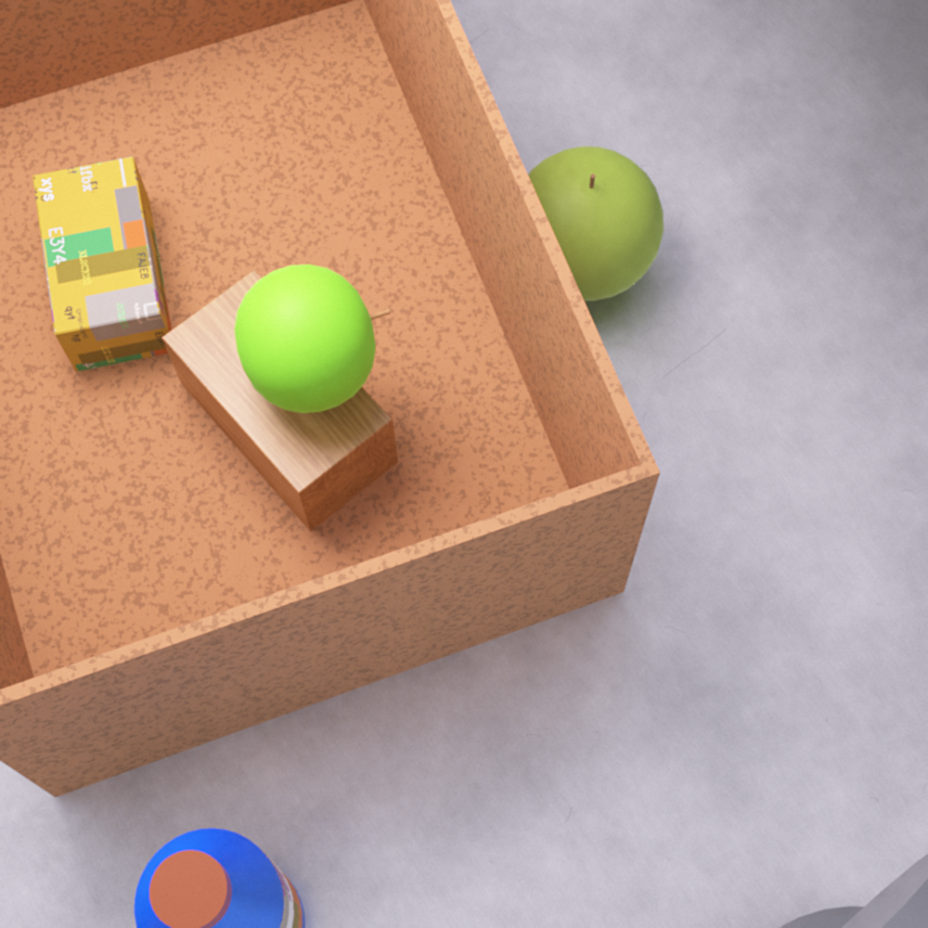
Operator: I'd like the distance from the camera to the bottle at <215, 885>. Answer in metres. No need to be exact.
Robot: Approximately 0.60m.
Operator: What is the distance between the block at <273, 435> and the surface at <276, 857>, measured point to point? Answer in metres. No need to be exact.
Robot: Looks like 0.20m.
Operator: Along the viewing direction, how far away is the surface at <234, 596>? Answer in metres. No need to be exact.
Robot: It's 0.80m away.
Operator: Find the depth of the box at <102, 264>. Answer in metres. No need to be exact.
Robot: Approximately 0.82m.
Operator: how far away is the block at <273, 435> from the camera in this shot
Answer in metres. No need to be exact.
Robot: Approximately 0.77m.
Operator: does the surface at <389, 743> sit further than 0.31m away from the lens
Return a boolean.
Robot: true
